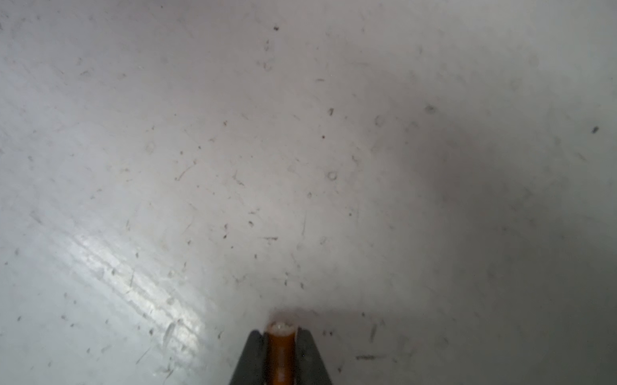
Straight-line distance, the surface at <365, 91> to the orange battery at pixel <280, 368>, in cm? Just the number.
10.1
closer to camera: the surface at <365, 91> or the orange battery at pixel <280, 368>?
orange battery at pixel <280, 368>
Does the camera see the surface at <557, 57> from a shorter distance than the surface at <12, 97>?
No.
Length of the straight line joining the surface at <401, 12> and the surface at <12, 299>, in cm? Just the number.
18.7
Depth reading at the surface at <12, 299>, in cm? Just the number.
8.8
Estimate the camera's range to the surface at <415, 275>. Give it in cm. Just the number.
11.2
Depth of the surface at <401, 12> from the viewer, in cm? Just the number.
11.8
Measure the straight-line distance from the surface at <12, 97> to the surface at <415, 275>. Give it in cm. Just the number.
17.1
